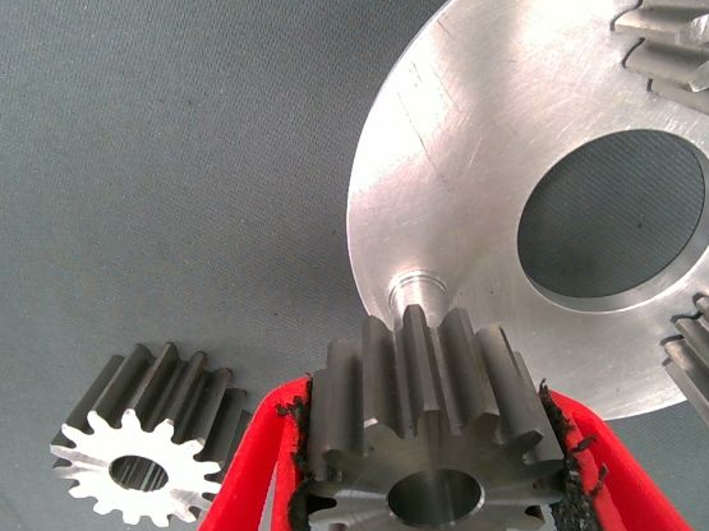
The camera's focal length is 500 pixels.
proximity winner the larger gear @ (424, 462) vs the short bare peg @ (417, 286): The larger gear
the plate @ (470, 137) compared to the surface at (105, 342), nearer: The plate @ (470, 137)
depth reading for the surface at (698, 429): 166 millimetres
